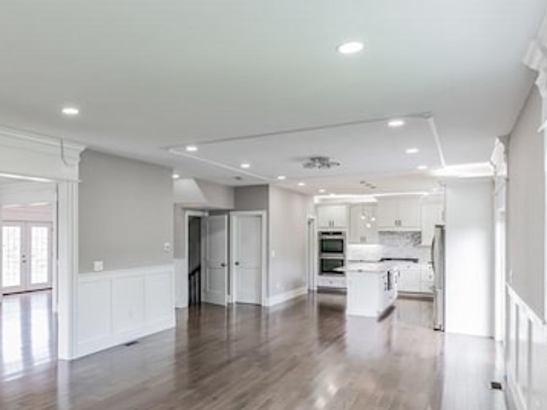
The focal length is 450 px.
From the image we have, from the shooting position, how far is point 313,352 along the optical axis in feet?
18.3

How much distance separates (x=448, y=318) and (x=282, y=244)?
386 cm

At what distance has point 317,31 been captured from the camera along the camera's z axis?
2.44 meters

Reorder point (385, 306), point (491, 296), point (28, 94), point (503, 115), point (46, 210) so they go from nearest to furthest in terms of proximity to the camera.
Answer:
point (28, 94)
point (503, 115)
point (491, 296)
point (385, 306)
point (46, 210)

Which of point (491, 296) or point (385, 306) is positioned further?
point (385, 306)

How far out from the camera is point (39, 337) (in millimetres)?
5865

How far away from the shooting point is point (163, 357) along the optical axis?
16.7ft

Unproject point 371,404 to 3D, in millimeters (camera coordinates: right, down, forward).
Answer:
(817, 1721, 3923)

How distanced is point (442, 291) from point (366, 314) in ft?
5.04

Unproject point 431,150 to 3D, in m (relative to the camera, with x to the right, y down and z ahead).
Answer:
(1.81, -0.62, 5.79)

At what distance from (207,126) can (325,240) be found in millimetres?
8473

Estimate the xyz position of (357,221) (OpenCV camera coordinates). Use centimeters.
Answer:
(207, 46, 1210)

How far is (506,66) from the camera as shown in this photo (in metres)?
3.08

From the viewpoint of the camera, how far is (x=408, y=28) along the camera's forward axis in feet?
8.13

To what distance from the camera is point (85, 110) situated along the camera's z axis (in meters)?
3.65

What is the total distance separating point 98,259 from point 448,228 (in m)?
4.96

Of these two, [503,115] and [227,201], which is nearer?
[503,115]

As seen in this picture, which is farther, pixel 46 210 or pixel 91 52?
pixel 46 210

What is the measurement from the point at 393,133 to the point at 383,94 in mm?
1380

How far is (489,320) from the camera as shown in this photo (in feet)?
22.4

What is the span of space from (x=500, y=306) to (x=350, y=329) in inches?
78.1

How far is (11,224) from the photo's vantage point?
10533 mm

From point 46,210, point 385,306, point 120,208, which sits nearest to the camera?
point 120,208
